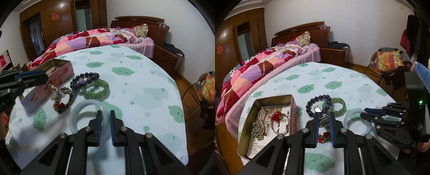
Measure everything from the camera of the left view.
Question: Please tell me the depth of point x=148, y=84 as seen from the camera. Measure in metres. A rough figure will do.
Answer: 0.19 metres.

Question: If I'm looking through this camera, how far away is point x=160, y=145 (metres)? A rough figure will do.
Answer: 0.05 metres.

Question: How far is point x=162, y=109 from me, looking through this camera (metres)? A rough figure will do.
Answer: 0.14 metres.

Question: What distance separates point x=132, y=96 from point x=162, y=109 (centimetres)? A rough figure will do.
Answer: 7 centimetres.

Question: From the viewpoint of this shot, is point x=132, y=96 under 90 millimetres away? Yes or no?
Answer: No.

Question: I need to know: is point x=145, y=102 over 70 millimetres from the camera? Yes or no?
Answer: Yes.

